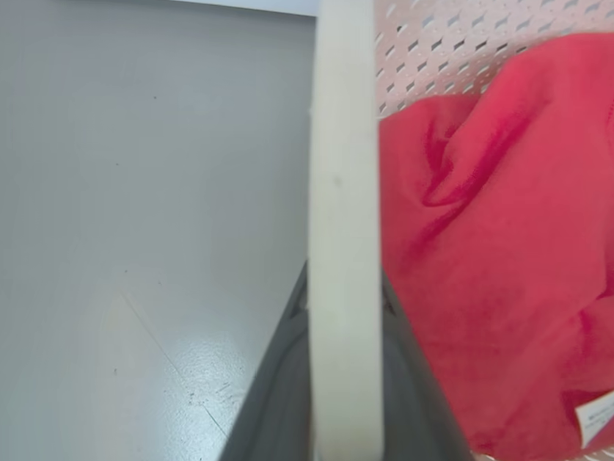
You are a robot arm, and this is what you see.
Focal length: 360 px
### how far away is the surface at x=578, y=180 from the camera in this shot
about 0.139m

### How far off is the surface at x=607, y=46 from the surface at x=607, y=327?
about 0.129m

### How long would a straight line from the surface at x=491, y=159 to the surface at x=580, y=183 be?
about 0.039m

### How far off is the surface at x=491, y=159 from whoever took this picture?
about 0.157m

